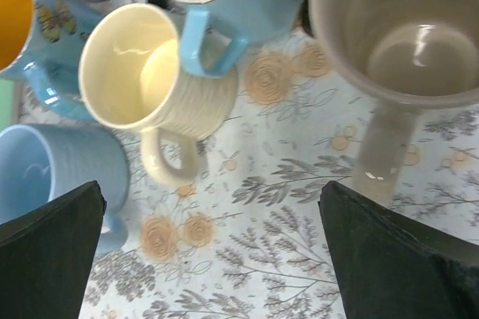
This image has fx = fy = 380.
Tap the blue-handled mug at pixel (51, 17) on its side nearest the cream mug at pixel (145, 98). Does it scoot left or right as the camera sees it?
a) left
b) right
-> a
Moving a pointer rightward across the image, is the blue-handled mug at pixel (51, 17) reached after the cream mug at pixel (145, 98)?
a) yes
b) no
-> b
If you index the photo as a matrix with rows counted from the top, does the blue-handled mug at pixel (51, 17) sit in a later row than the cream mug at pixel (145, 98)?
a) yes
b) no
-> b
